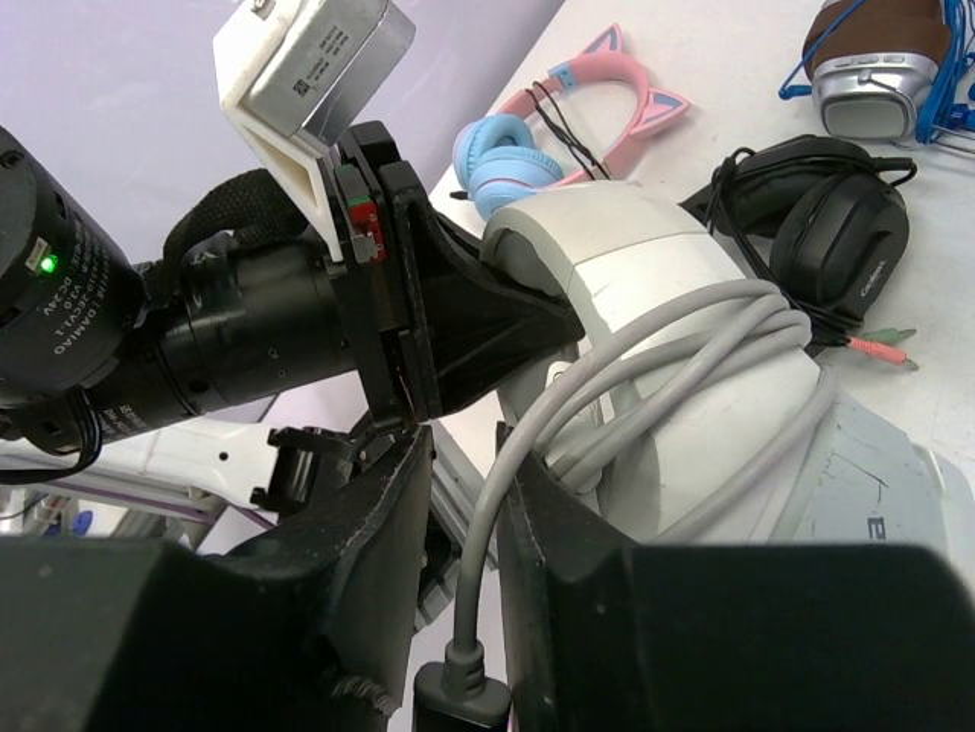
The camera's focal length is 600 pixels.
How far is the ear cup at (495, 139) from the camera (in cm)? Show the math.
Actual size ≈ 8.2 cm
Endpoints: (454, 166), (524, 122)
Apparent size = sqrt((524 - 454)^2 + (166 - 122)^2) = 83 px
Depth = focal length * actual size / apparent size = 600 * 8.2 / 83 = 59.3 cm
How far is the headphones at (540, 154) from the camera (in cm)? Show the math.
Actual size ≈ 18.6 cm
Endpoints: (474, 201), (648, 80)
Apparent size = sqrt((648 - 474)^2 + (201 - 80)^2) = 212 px
Depth = focal length * actual size / apparent size = 600 * 18.6 / 212 = 52.6 cm
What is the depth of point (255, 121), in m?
0.141
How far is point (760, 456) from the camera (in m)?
0.133
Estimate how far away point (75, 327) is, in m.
0.152
